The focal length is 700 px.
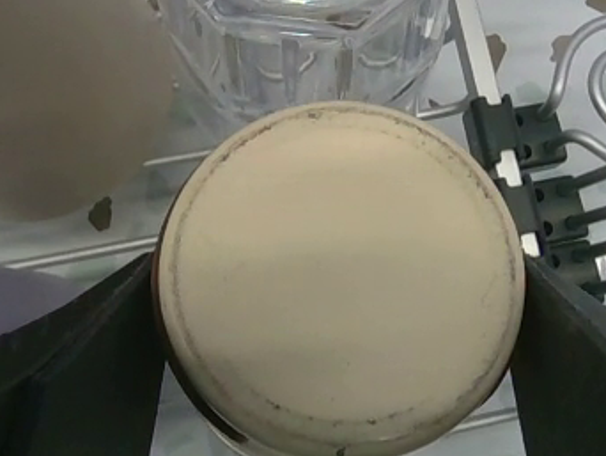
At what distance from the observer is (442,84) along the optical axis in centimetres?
26.2

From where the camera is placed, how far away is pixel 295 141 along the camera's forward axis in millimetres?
127

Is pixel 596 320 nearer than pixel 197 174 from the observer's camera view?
Yes

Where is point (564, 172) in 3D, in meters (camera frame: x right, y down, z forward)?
(0.094, -0.020, 0.245)

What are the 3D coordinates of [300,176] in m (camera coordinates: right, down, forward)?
(0.000, -0.009, 0.125)

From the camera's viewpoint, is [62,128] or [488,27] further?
[488,27]

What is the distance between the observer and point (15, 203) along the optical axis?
0.196m

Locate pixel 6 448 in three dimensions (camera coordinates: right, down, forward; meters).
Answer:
(-0.033, 0.024, 0.080)

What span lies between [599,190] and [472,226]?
15.6cm

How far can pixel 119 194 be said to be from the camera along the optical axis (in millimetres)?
258

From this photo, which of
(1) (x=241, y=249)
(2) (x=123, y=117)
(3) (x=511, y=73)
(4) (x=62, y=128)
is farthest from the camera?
(3) (x=511, y=73)

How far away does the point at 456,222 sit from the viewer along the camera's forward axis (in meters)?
0.124

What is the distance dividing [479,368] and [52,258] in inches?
7.08

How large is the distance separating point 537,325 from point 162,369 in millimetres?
72

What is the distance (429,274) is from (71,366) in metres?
0.060

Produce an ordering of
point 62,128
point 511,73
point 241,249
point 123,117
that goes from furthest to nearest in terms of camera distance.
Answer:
point 511,73
point 123,117
point 62,128
point 241,249

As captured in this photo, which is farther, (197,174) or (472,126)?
(472,126)

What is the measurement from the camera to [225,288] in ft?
0.397

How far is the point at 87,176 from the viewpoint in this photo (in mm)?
197

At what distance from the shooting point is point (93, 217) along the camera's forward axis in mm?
256

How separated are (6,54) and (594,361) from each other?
0.117m

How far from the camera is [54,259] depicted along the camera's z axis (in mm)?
254
